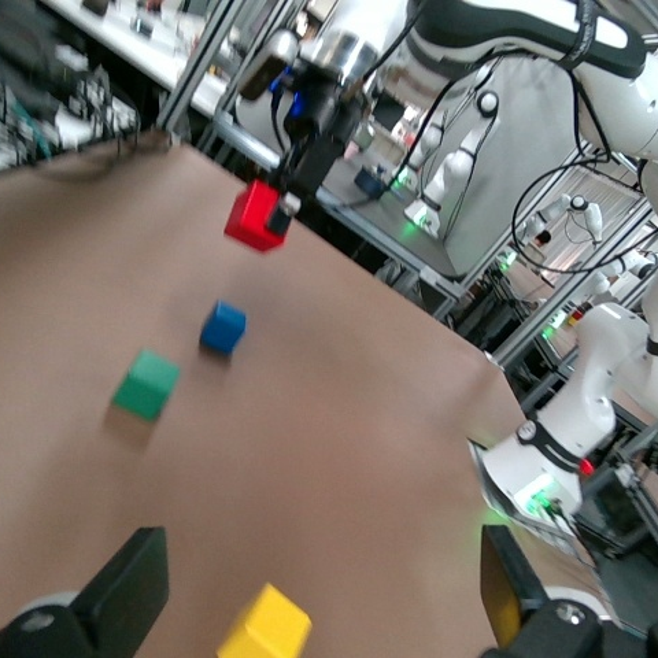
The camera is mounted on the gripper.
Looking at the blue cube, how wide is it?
Around 5.8cm

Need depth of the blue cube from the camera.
Around 78.4cm

